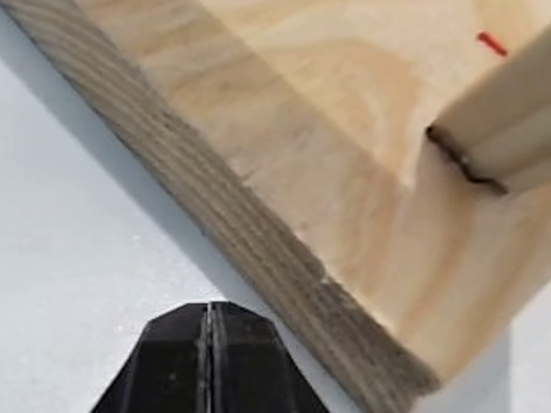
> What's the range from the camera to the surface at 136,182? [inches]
The depth is 4.8 in.
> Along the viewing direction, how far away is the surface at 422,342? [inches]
I'd estimate 3.4 in.
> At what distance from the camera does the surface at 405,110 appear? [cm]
I'd say 11.0 cm.
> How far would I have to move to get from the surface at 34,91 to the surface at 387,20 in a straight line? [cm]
About 8.2 cm.
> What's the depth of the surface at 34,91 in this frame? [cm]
Its depth is about 12.9 cm.
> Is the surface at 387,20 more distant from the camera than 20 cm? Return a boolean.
false
